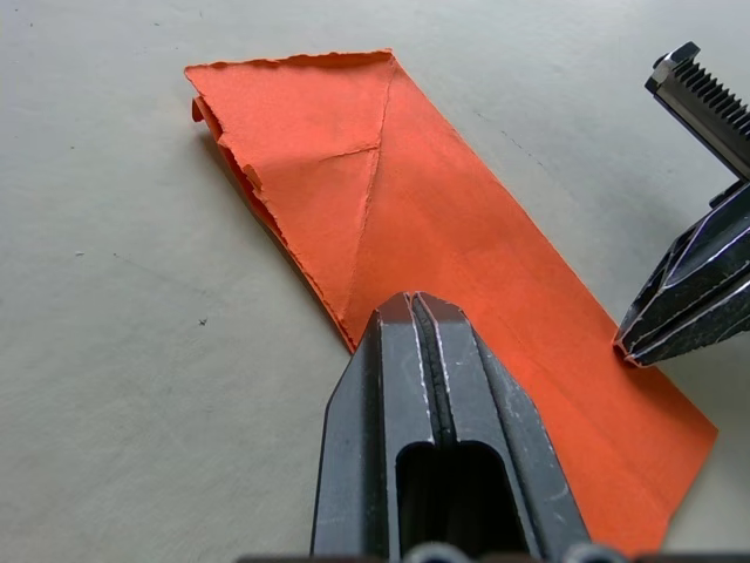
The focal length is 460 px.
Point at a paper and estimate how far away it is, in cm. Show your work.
Pixel: (381, 204)
Endpoints: (250, 61), (661, 538)
Span in pixels = √((661 − 250)² + (538 − 61)²) = 630 px
Actual span ≈ 15.3 cm
Distance from the camera = focal length × actual span / span in pixels = 460 × 15.3 / 630 = 11.2 cm
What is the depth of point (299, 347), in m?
0.099
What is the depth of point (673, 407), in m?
0.125
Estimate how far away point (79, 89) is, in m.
0.109
